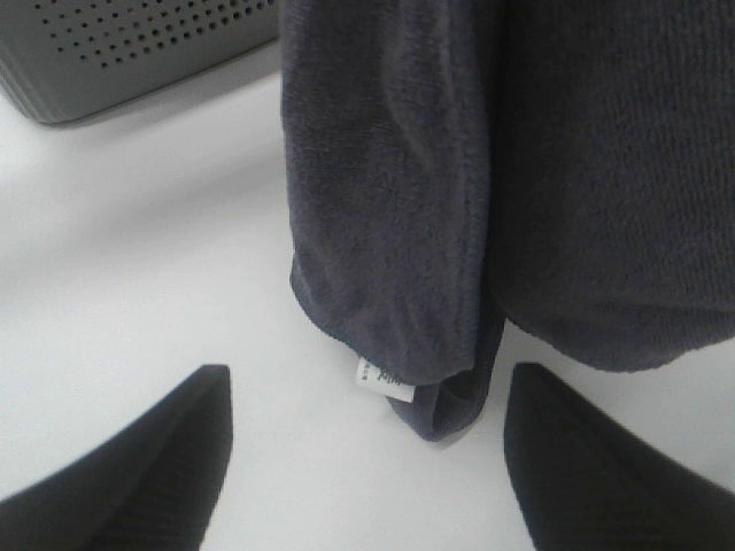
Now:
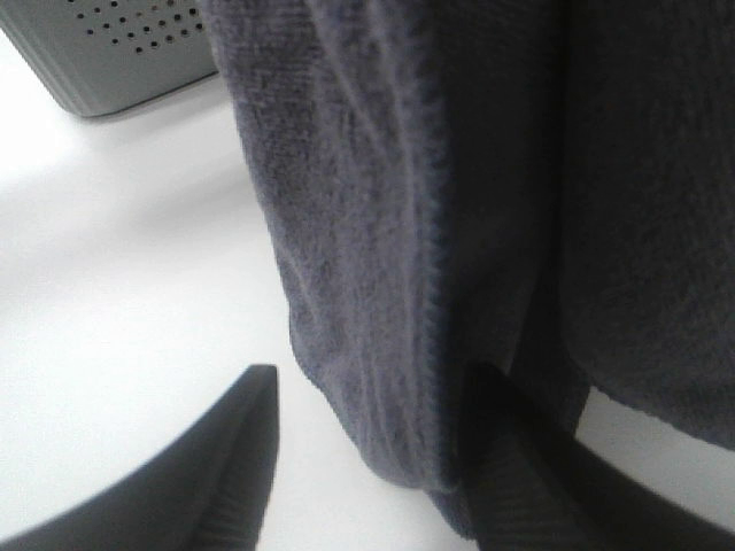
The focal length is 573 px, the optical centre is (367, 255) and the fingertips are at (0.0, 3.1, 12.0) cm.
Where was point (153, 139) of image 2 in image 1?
[117, 144]
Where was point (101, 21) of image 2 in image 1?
[72, 39]
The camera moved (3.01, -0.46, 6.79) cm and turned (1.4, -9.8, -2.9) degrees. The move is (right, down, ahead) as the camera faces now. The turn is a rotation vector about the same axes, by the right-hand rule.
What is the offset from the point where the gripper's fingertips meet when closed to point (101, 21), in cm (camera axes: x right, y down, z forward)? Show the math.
Same point in image 1: (72, 39)
Lens distortion: small
With the camera's turn undone = (72, 39) rotated by (-1.4, 9.8, 2.9) degrees = (199, 57)
Shift in x = 199 - 101 = 98 px
Pixels from centre = 199 - 367 = -168 px
Depth = (focal length × move right - pixels from centre × move ahead) / shift = (573 × 3.01 - (-168) × 6.79) / 98 = (1724.73 - (-1140.72)) / 98 = 2865.45 / 98 = 29.2 cm
Right of the camera ≈ -13.4 cm
Down from the camera ≈ -11.8 cm
Offset = (right, down, depth) - fingertips = (-13.4, -11.8, 29.2) - (0.0, 3.1, 12.0) = (-13.4, -14.9, 17.2) cm
Between the fingers? no
